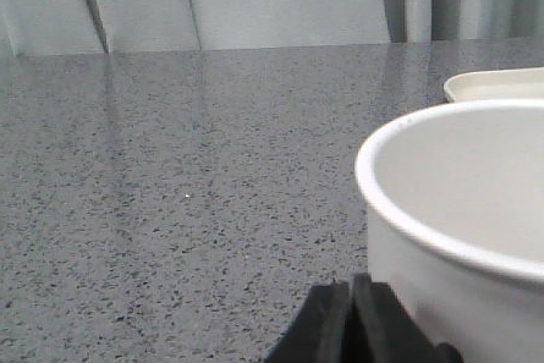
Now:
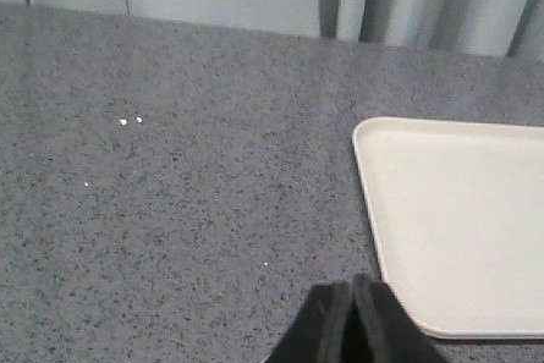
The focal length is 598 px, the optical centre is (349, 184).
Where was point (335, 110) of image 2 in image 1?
[420, 84]
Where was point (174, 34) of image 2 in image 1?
[246, 58]
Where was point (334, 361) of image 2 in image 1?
on the gripper
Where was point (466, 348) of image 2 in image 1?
out of view
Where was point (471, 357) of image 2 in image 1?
out of view
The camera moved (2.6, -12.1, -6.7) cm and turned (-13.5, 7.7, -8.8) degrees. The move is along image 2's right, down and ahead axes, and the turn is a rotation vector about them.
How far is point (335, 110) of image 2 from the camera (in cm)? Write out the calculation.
Same point in image 1: (420, 84)
Lens distortion: small
Corrected for the turn = (420, 84) rotated by (13.5, -7.7, 8.8) degrees = (368, -61)
Shift in y = -61 - 110 = -171 px
Pixels from centre = -61 - 184 = -245 px
Depth = (focal length * move down - pixels from centre * move ahead) / shift = (598 * (-12.1) - (-245) * (-6.7)) / (-171) = (-7235.8 - 1641.5) / (-171) = -8877.3 / (-171) = 51.9 cm
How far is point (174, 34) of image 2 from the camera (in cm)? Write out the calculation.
Same point in image 1: (246, 58)
Lens distortion: small
Corrected for the turn = (246, 58) rotated by (13.5, -7.7, 8.8) degrees = (183, -130)
Shift in y = -130 - 34 = -164 px
Pixels from centre = -130 - 184 = -314 px
Depth = (focal length * move down - pixels from centre * move ahead) / shift = (598 * (-12.1) - (-314) * (-6.7)) / (-164) = (-7235.8 - 2103.8) / (-164) = -9339.6 / (-164) = 56.9 cm
